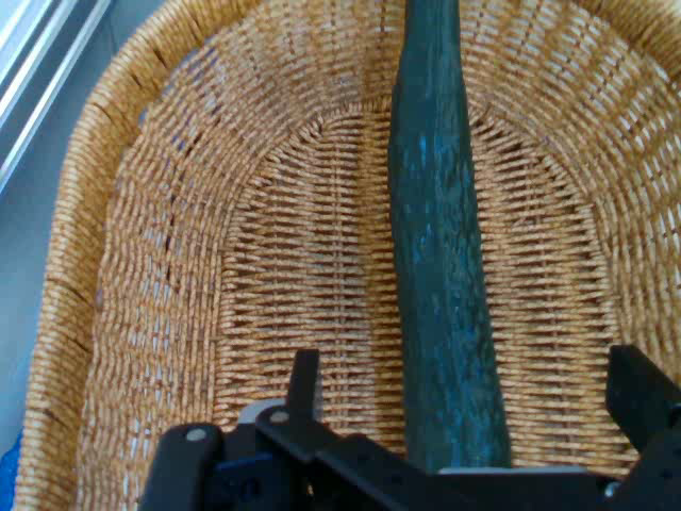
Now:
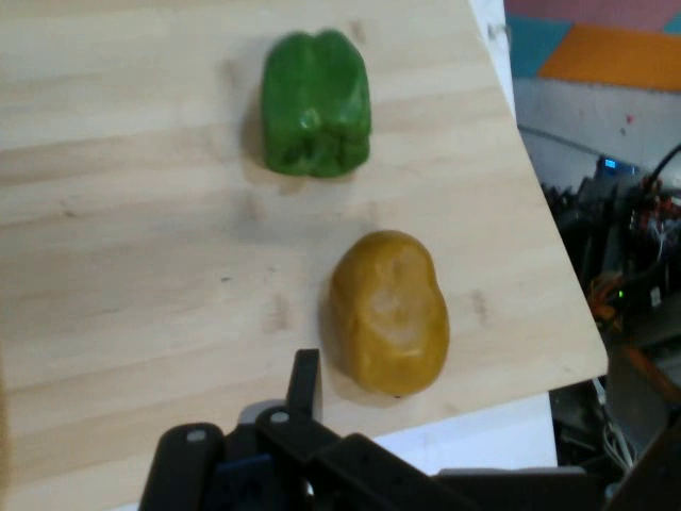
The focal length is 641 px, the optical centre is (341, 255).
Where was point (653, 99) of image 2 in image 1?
out of view
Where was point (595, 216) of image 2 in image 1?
out of view
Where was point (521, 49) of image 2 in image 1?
out of view
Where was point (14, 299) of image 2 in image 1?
out of view
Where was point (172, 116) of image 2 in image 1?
out of view
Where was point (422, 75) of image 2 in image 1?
out of view
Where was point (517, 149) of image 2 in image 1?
out of view
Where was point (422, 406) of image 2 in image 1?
out of view
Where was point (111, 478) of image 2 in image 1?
out of view
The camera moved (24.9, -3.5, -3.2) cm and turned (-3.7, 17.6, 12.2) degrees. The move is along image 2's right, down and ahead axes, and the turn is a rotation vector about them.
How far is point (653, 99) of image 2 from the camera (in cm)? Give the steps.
Match in image 1: out of view, so can't triangulate
Estimated depth ≈ 137.8 cm
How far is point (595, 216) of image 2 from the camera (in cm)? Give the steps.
Match in image 1: out of view, so can't triangulate
Estimated depth ≈ 76.3 cm
